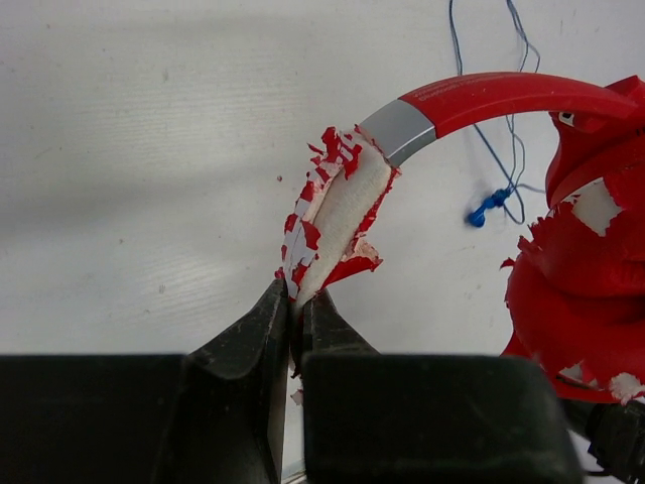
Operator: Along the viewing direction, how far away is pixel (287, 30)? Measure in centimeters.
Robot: 29.9 centimeters
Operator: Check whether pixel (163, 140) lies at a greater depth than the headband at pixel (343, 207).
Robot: yes
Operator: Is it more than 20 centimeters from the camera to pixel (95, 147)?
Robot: yes
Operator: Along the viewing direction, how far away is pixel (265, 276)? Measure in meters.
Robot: 0.327 meters
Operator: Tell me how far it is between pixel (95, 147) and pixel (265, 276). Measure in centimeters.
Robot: 15.4 centimeters
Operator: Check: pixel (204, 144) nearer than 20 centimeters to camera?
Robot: no
